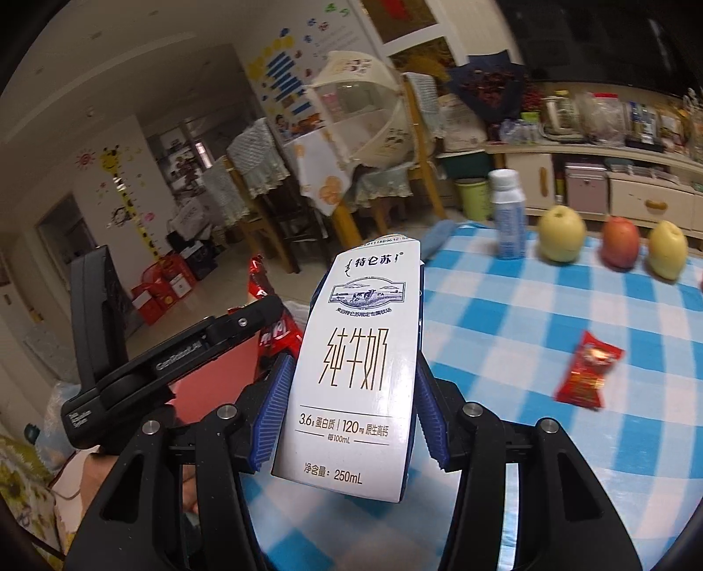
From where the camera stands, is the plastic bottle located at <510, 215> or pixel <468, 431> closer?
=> Pixel <468, 431> is nearer.
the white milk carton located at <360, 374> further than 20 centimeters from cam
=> nope
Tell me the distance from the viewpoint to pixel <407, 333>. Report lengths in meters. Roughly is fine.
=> 0.11 meters, roughly.
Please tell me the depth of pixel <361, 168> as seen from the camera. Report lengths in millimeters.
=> Pixel <361, 168> sits about 1419 millimeters away.
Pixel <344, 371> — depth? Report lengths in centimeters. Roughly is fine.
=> Roughly 11 centimeters from the viewpoint.
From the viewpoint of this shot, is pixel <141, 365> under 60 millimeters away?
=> nope
